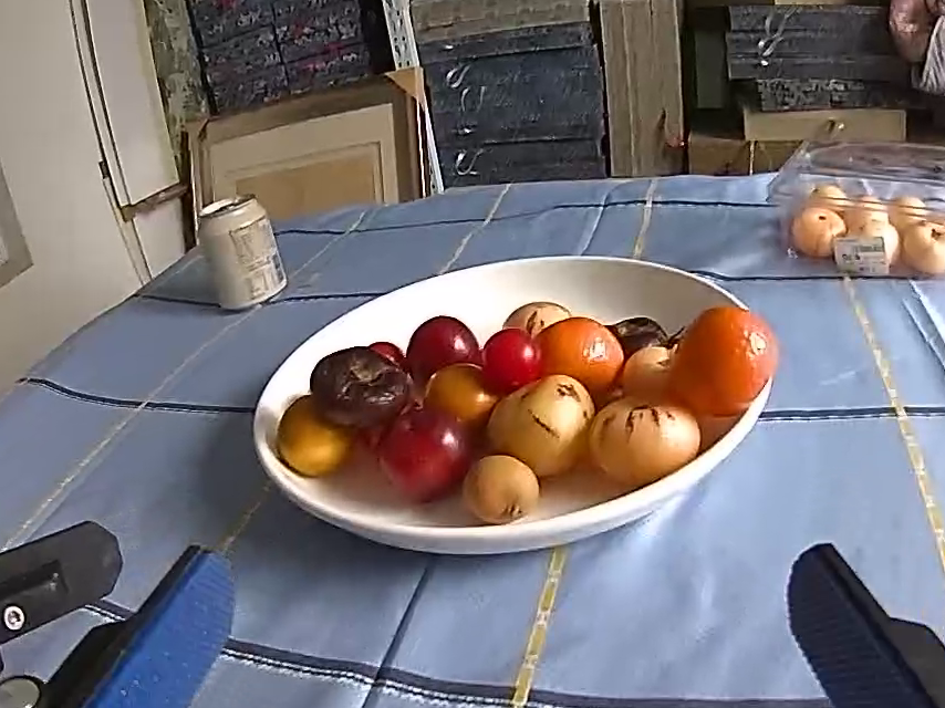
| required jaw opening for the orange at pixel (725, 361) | 40 millimeters. |
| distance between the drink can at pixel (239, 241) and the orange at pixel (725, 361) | 421 millimeters. |
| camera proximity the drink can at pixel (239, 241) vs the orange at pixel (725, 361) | The orange. |
